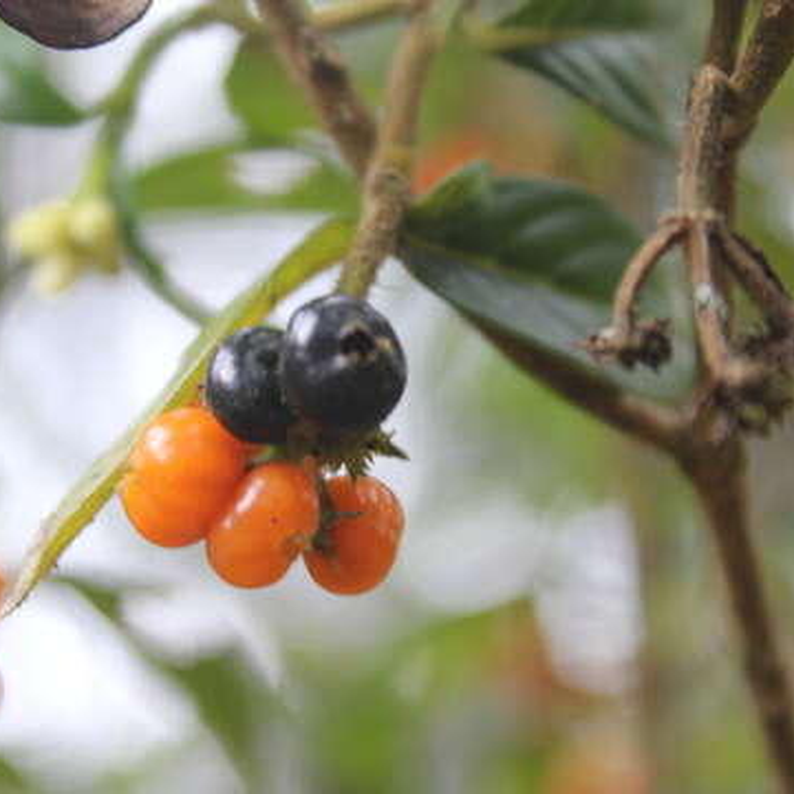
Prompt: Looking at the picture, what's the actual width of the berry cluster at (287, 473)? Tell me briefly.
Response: Around 1.6 centimeters across.

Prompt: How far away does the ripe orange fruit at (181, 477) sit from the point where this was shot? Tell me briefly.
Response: Approximately 11.8 centimeters.

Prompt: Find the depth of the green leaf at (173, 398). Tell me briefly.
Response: Close to 12.2 centimeters.

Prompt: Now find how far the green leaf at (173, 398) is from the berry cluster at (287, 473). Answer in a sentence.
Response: The distance is about 0.8 centimeters.

